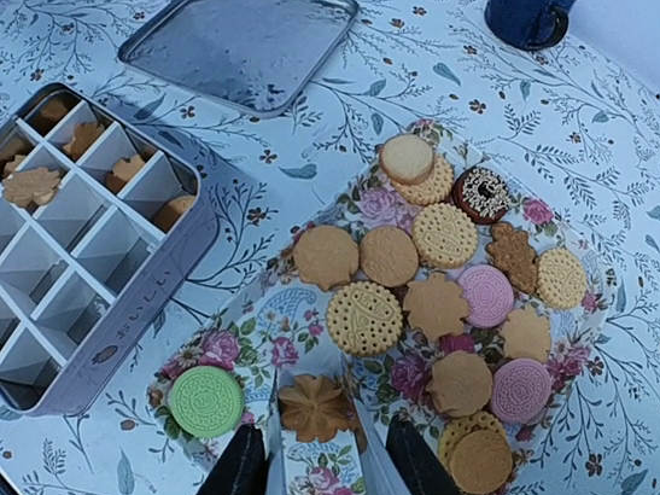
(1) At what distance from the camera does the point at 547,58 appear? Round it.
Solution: 38cm
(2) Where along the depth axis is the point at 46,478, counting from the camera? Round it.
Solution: 20cm
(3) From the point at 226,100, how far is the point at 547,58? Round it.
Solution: 35cm
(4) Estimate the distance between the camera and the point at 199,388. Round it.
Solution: 23cm
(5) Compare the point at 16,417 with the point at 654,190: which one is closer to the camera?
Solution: the point at 16,417
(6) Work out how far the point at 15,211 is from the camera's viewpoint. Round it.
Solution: 23cm
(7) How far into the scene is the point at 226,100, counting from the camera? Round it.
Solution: 31cm
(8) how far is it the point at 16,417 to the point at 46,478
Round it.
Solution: 5cm
